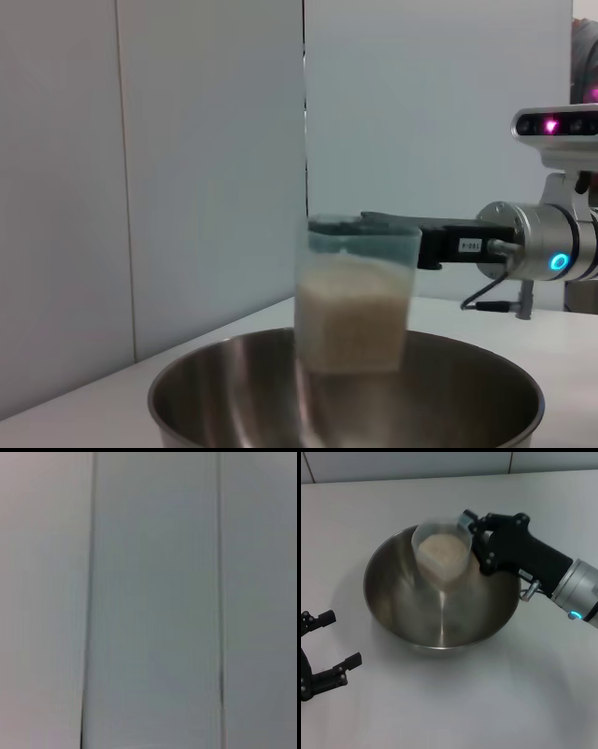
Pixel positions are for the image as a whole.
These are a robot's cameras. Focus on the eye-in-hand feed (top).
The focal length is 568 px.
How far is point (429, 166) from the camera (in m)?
0.87
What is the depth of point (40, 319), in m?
0.54
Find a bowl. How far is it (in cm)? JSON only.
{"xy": [216, 393], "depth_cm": 37.6}
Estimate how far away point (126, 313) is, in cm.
63.0
